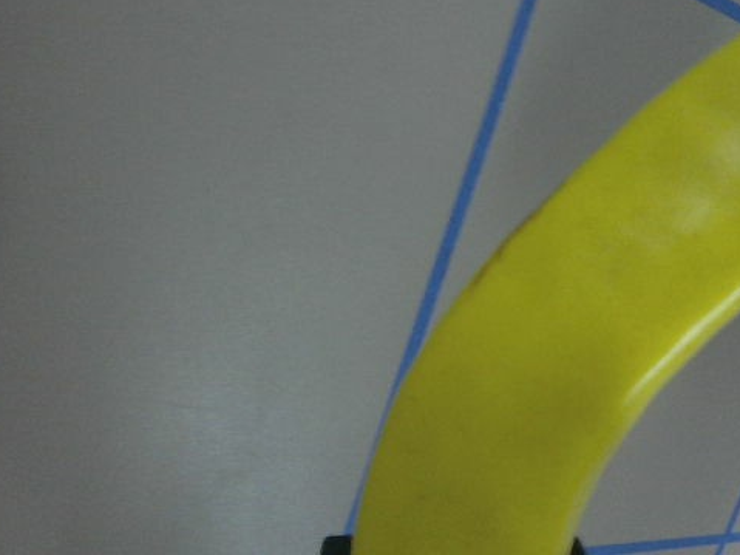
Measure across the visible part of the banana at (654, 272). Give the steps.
Actual size ≈ 2.8 cm
Edge pixels: (561, 187), (718, 330)
Size in the image = √((718 − 561)² + (330 − 187)²) = 212 px
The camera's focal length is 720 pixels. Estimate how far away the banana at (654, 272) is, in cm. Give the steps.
Depth = focal length × actual size / size in the image = 720 × 2.8 / 212 = 9.5 cm
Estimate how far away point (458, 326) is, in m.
0.10
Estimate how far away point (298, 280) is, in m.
0.36
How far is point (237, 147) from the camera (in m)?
0.32
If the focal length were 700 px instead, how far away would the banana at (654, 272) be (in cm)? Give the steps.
Depth = focal length × actual size / size in the image = 700 × 2.8 / 212 = 9.2 cm
